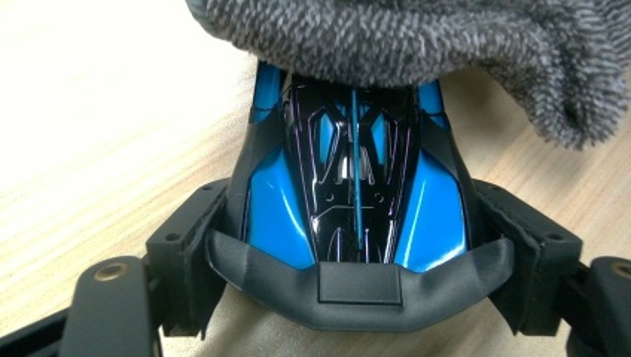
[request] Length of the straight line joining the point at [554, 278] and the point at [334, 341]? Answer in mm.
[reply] 57
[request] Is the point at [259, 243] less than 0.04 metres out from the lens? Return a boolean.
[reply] False
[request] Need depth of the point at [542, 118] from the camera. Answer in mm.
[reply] 99
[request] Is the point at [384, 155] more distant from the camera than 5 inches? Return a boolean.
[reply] False
